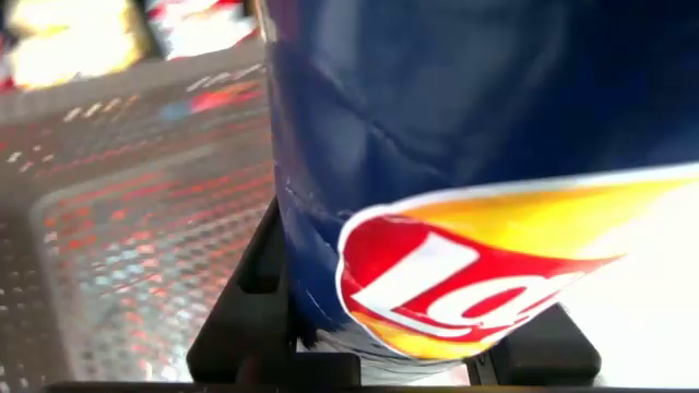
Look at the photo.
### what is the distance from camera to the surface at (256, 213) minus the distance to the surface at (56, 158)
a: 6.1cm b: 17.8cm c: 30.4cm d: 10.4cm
a

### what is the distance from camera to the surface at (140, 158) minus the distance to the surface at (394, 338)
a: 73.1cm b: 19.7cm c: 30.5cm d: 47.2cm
b

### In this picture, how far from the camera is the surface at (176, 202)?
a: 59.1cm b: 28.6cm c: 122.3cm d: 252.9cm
b

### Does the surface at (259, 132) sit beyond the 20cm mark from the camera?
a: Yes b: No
a

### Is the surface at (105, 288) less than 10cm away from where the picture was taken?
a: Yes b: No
b

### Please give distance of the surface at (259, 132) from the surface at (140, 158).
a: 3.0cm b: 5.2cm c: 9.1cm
c

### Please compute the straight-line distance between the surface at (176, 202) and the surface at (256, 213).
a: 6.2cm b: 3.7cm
a

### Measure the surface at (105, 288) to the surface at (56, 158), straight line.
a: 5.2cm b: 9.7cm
b

